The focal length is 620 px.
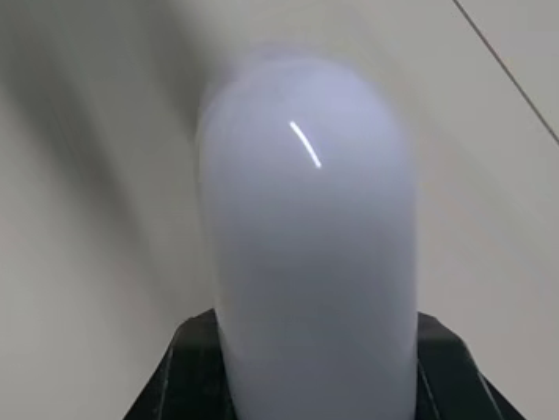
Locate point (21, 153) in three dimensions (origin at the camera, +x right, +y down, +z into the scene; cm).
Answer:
(-6.9, -1.5, 16.2)

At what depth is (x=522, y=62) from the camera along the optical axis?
10.03 inches

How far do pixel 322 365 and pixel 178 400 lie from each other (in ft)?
0.053

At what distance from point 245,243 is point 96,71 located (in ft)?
0.452

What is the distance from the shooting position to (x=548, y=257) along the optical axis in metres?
0.205

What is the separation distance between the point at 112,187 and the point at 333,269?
0.384ft

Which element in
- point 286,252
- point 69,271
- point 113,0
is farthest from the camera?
point 113,0

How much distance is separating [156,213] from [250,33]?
78 millimetres

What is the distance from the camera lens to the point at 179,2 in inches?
8.12

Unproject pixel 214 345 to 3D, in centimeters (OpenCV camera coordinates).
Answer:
(-0.8, 1.6, 7.3)

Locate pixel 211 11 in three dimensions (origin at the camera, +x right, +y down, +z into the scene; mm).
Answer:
(-23, -66, 209)

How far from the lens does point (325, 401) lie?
0.206 ft

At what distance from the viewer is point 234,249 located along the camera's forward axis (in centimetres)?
6.3

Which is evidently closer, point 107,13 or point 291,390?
point 291,390

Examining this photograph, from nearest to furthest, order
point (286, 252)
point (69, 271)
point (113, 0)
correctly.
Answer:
point (286, 252) < point (69, 271) < point (113, 0)

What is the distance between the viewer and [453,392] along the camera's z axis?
6.6cm

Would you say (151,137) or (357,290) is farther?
(151,137)

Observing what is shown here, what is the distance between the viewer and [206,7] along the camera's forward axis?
0.209 meters

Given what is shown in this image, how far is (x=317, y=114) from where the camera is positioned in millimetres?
62

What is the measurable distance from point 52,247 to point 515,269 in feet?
0.459

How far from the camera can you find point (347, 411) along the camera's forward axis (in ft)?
0.208

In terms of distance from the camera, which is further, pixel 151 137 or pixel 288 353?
pixel 151 137

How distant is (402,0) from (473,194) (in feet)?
0.289
